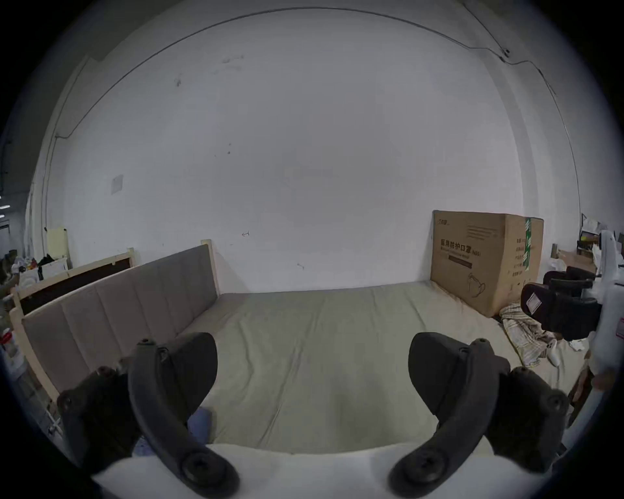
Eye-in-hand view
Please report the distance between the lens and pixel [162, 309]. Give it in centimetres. 59.0 cm.
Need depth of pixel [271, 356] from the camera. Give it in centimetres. 57.5 cm.
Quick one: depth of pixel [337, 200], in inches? I'd say 42.2 in.
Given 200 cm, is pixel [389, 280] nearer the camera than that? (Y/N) Y
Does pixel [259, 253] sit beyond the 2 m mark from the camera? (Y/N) N
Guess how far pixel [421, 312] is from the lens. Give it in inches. Close to 30.2 in.
